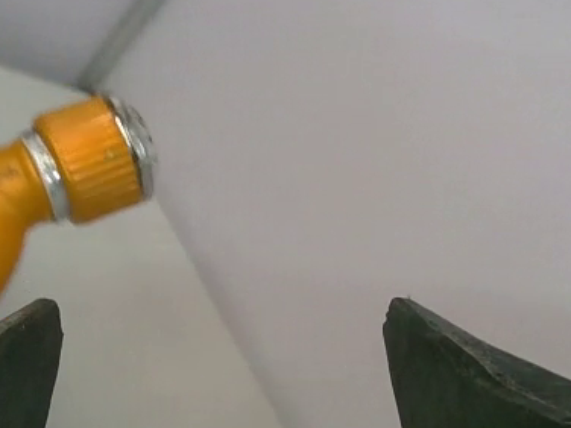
**Tell me how far into the scene point 544,161 sits, measured from the camera.
A. 26.0in
B. 12.6in
C. 6.1in**
A. 26.0in

**Point 350,272 — depth?
A. 46.8in
B. 29.9in**
B. 29.9in

**Checking: how far is point 378,34 from my camera right now?
A. 30.3in
B. 60.6in**
A. 30.3in

**Does the camera see point 14,216 at a greater distance than point 348,287?
A. Yes
B. No**
B. No

